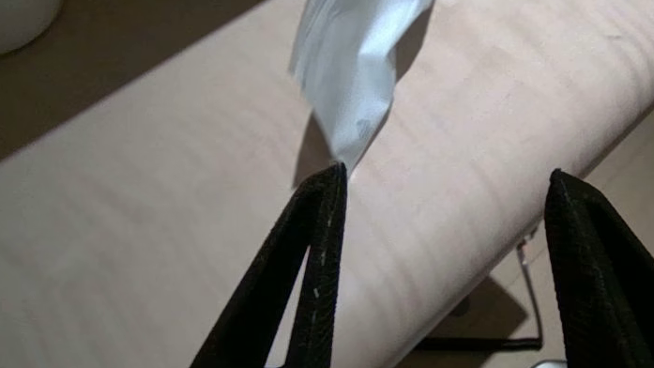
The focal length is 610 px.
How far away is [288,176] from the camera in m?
0.332

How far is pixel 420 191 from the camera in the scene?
32.8 centimetres

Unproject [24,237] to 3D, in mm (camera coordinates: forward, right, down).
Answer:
(315, -146, 26)

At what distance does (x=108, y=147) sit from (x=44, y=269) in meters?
0.071

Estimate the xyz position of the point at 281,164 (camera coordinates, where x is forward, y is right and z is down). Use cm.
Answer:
(33.5, -2.3, -1.0)

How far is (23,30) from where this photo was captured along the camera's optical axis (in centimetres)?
36.8

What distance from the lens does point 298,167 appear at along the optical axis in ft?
1.098

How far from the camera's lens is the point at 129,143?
0.341 metres

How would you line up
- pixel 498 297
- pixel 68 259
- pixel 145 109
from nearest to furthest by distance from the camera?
pixel 68 259
pixel 145 109
pixel 498 297

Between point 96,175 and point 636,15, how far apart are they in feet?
1.136

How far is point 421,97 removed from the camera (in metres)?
0.356

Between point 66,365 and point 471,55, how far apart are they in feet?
0.900

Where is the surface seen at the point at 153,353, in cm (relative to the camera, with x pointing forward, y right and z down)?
(28.9, -7.9, 7.8)

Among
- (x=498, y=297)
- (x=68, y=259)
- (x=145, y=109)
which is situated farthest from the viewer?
(x=498, y=297)

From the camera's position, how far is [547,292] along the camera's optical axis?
3.686 feet

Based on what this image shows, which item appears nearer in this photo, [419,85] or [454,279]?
[454,279]

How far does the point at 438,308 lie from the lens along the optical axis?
0.307m

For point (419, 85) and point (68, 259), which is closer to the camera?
point (68, 259)

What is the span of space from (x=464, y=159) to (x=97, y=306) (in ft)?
0.661

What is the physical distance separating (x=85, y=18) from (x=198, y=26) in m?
0.065

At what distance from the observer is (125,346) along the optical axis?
0.290 meters

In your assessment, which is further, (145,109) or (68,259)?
(145,109)

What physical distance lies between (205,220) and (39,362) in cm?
9.7
